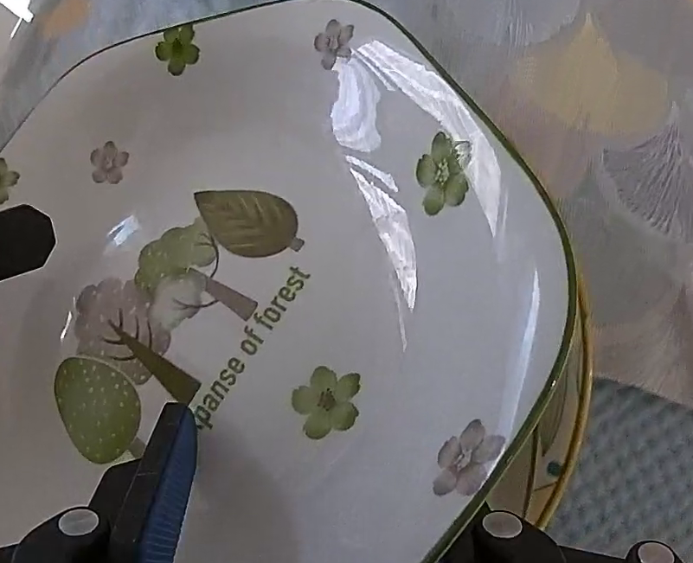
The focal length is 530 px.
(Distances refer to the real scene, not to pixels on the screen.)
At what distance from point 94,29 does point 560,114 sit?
28.4 cm

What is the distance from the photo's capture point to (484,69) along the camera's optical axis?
183 millimetres

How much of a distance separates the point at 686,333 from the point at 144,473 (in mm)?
146

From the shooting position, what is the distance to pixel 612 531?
13.0cm

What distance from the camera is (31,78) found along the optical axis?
0.995ft

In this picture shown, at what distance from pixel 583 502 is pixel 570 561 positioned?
67mm

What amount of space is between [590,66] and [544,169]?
0.154 feet

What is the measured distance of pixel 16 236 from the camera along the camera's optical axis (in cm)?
15.2

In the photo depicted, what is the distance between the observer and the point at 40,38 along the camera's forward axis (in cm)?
31.8

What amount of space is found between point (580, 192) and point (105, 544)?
0.160 m

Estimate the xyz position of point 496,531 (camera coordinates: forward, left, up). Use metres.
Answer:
(0.081, -0.026, -0.042)

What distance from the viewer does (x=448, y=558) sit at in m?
0.081

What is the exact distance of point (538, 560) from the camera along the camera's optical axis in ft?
0.240

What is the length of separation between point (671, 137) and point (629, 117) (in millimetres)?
17

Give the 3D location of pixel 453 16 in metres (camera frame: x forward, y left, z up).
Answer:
(0.194, -0.046, 0.105)

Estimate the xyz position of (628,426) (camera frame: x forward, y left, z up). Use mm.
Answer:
(135, -82, -41)

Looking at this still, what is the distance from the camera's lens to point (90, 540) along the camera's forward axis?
70 mm

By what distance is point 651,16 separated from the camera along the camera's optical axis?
0.532 feet
